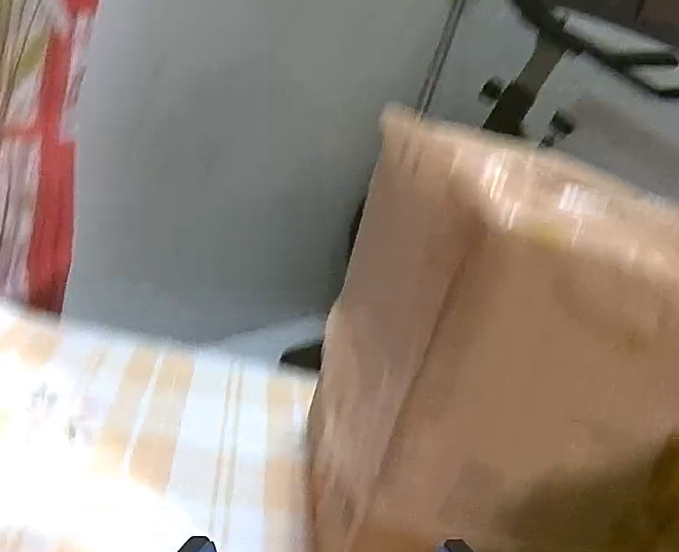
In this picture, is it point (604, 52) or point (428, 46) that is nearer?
point (604, 52)

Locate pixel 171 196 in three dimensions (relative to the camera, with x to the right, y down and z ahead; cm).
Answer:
(-31.3, -15.6, 122.3)

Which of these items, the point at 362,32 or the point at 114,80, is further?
the point at 362,32

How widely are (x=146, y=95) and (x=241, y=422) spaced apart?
82.1 centimetres

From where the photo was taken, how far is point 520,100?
4.312 ft

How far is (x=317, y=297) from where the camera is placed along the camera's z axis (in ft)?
5.618

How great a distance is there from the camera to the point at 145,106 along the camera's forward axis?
109.0 cm

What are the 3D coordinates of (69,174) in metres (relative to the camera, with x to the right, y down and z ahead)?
(-0.301, -0.123, 0.706)

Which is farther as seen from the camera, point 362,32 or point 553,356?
point 362,32

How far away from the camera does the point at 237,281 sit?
1.466 meters

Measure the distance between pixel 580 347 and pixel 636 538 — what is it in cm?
10.2

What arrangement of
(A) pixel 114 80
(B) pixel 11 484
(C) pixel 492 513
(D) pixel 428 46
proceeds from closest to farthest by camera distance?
(C) pixel 492 513
(B) pixel 11 484
(A) pixel 114 80
(D) pixel 428 46

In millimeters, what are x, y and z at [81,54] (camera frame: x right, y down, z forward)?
(-276, -252, 664)

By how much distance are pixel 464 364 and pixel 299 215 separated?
1.330 metres

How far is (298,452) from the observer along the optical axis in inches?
16.19

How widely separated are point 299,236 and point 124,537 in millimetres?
1273

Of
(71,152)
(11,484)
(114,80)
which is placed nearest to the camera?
(11,484)

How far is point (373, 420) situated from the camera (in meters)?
0.255

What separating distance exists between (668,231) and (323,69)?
4.190 ft

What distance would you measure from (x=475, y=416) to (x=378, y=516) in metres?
0.057

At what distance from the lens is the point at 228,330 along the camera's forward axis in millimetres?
1509

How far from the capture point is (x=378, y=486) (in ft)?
0.780

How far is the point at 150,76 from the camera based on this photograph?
42.26 inches
